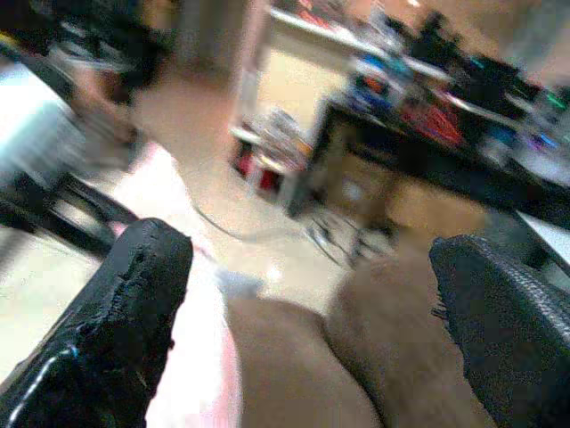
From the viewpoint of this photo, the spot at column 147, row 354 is 7cm away.
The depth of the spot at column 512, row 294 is 7cm.
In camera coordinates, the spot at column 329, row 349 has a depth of 77cm.
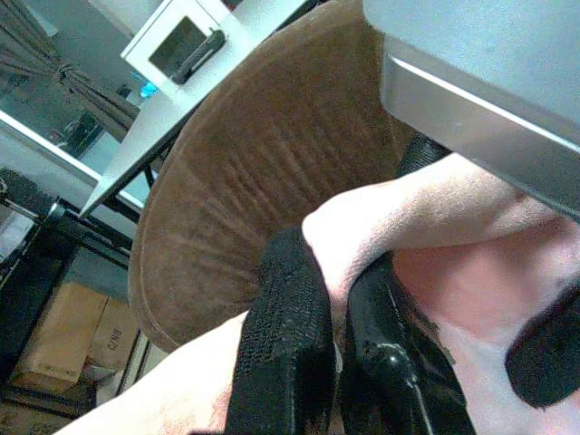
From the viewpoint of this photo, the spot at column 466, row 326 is 12cm away.
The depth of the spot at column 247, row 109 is 65cm.
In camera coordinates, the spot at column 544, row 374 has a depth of 11cm.
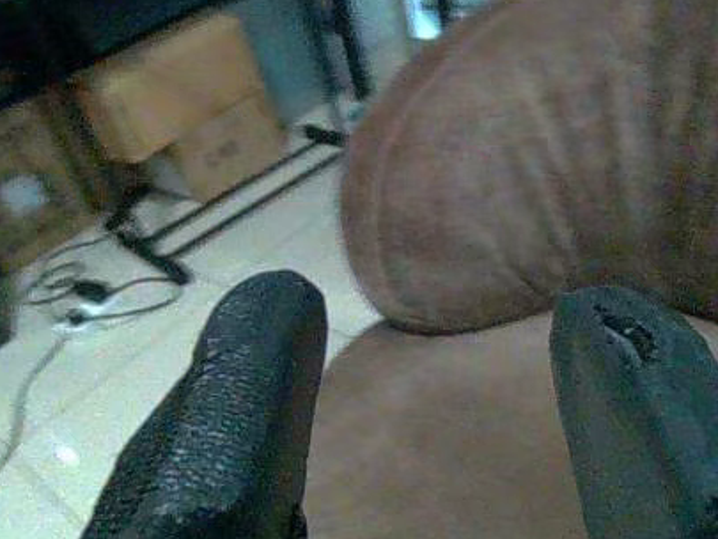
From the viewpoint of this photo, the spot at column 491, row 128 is 68cm away.
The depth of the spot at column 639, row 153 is 66cm.
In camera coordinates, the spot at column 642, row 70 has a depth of 64cm.
